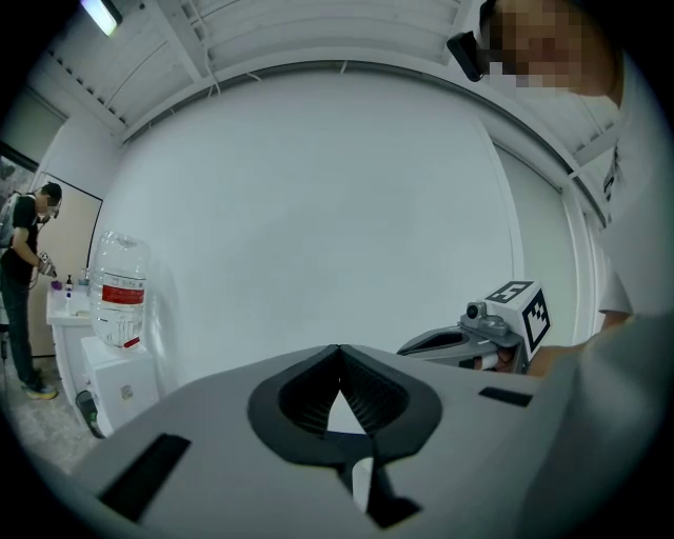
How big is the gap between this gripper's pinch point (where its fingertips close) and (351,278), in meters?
0.398

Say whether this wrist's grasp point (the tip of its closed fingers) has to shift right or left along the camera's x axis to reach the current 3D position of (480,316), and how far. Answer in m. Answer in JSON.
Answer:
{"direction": "right", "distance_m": 0.179}

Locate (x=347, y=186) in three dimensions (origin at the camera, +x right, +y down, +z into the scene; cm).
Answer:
(3.5, -30.5, 55.1)

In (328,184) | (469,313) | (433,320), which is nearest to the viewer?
(469,313)

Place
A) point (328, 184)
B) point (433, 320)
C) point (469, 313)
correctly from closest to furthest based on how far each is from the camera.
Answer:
1. point (469, 313)
2. point (433, 320)
3. point (328, 184)

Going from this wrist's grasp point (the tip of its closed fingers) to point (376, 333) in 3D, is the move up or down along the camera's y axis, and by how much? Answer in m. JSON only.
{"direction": "down", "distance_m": 0.153}

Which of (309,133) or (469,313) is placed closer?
(469,313)

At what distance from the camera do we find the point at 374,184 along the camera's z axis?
1.801ft

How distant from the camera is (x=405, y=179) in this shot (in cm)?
54.9

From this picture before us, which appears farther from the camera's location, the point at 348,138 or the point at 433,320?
the point at 348,138

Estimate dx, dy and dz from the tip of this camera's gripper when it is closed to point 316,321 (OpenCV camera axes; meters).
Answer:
(-0.076, 0.116, 0.381)

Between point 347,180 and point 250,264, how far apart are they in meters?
0.473

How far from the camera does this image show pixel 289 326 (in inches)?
19.32

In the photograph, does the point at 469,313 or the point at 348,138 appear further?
the point at 348,138

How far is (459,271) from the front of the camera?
496mm

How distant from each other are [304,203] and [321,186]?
9.2 centimetres

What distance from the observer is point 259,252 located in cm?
53.0

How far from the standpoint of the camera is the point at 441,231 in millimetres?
518

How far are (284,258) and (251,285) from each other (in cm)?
15.5

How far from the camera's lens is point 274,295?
0.507 meters

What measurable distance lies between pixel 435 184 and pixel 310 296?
0.652 m

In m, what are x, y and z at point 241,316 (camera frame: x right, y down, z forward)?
(-0.338, 0.168, 0.499)

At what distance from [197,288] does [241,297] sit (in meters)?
0.227

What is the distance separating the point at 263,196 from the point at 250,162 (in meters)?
0.230

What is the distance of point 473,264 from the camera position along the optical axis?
19.59 inches

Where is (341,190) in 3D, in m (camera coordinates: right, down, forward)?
(0.015, -0.291, 0.550)

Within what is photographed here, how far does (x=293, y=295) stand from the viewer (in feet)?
1.656
